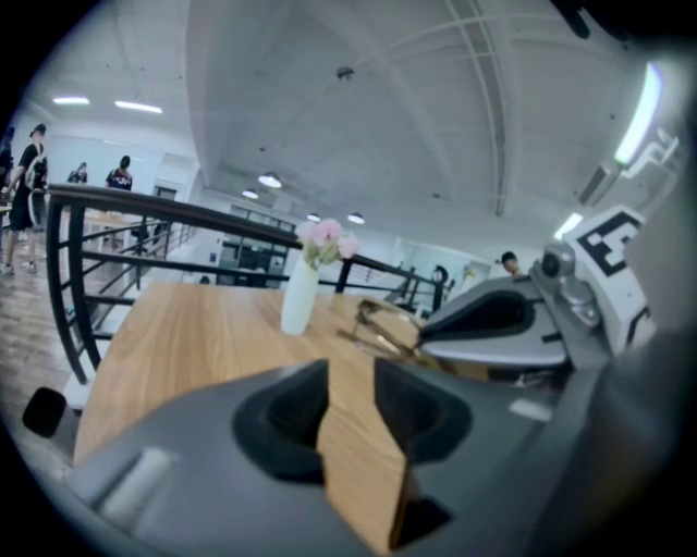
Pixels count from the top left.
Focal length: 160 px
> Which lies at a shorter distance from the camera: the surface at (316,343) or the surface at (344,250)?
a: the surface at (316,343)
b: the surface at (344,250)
b
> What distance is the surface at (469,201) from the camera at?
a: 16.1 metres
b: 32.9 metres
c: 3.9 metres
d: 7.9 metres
c
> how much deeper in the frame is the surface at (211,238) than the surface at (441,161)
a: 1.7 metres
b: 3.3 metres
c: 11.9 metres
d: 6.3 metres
a
